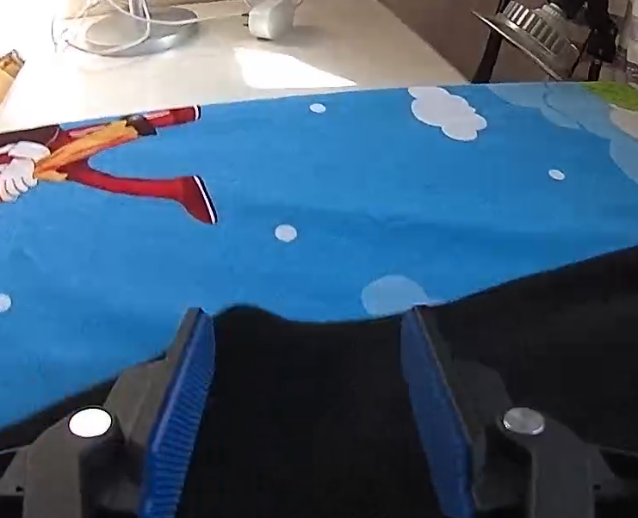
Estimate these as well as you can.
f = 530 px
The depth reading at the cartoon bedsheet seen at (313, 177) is 35 cm.
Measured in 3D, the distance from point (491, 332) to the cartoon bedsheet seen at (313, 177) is 17 cm.
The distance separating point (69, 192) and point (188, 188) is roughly 8 cm.
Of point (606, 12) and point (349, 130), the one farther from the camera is point (606, 12).
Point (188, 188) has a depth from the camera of 33 cm.
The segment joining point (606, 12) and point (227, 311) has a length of 63 cm.
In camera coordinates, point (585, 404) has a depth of 20 cm.
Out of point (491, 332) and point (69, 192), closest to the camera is point (491, 332).
